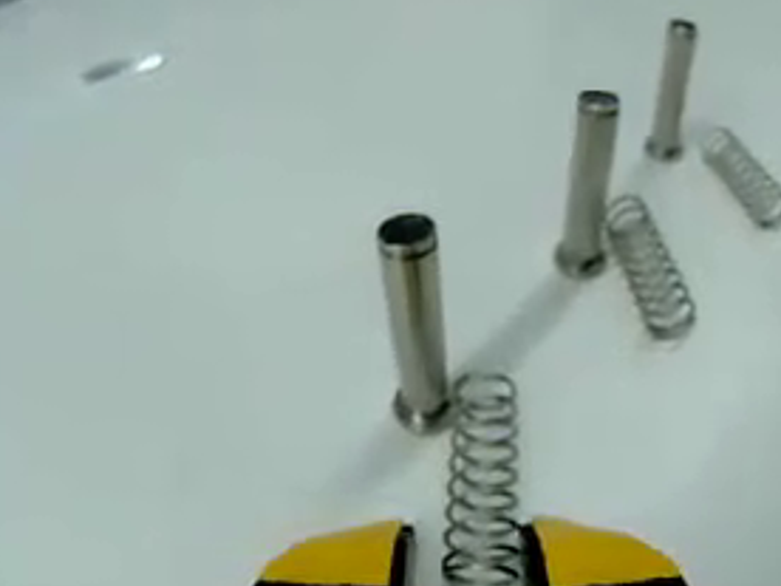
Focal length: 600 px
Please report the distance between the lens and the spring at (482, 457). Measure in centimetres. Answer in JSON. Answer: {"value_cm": 13.7}
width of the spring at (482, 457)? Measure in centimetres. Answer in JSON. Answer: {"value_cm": 1.6}
